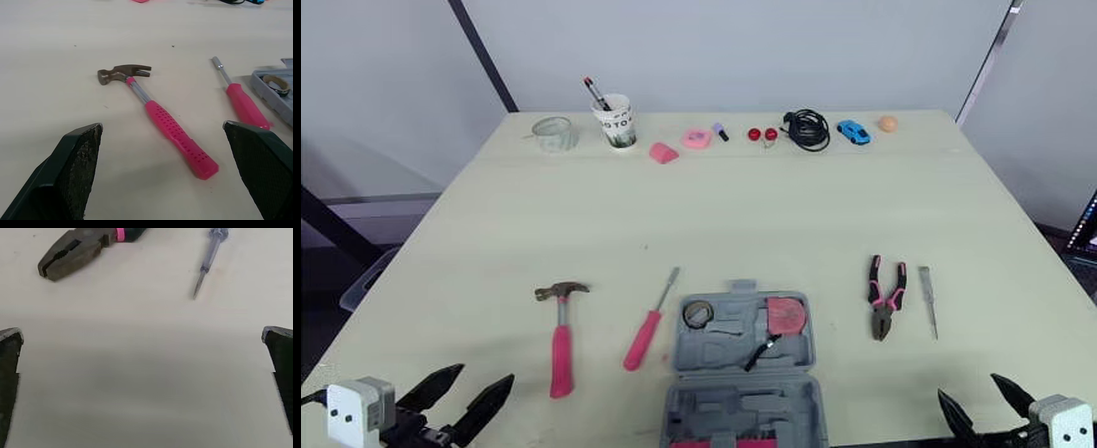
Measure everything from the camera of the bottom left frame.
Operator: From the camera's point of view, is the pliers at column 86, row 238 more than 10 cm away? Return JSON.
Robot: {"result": true}
